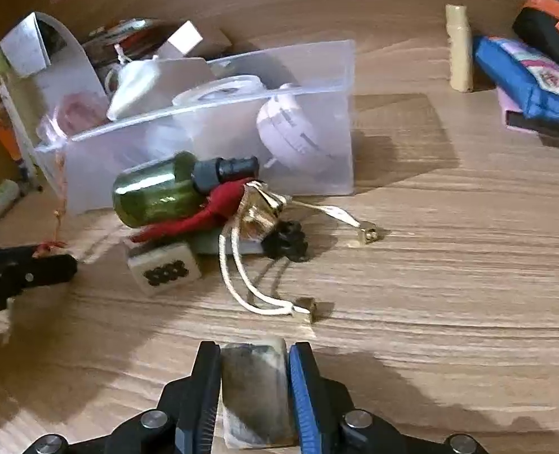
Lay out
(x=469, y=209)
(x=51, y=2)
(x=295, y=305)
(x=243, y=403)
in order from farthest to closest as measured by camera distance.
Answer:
(x=51, y=2) → (x=469, y=209) → (x=295, y=305) → (x=243, y=403)

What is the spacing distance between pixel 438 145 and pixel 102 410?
28.4cm

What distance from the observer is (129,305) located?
179 mm

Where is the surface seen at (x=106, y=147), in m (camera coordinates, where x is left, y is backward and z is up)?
(0.124, -0.228, 0.062)

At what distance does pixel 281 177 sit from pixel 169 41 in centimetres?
27.3

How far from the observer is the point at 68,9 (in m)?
0.40

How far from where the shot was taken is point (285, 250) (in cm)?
17.9

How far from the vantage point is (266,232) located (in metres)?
0.17

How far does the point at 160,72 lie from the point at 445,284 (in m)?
0.26

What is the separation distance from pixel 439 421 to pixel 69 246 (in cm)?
28.0

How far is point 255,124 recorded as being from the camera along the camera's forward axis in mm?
198

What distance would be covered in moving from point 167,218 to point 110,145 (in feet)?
0.26

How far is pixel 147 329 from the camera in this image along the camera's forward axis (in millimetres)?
162

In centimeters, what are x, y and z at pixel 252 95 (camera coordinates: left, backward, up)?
(1.4, -18.4, 7.4)

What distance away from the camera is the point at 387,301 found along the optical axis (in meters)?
0.15

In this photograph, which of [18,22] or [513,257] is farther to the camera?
[18,22]

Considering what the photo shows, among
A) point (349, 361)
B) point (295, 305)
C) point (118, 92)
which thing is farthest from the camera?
point (118, 92)

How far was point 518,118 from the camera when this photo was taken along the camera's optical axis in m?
0.25

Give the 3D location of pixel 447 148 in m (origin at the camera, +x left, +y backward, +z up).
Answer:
(-0.131, -0.246, 0.064)

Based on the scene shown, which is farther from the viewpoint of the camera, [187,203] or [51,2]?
[51,2]

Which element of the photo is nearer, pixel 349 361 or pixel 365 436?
pixel 365 436

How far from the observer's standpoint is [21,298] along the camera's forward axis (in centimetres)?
20.8

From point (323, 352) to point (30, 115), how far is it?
47.5 centimetres
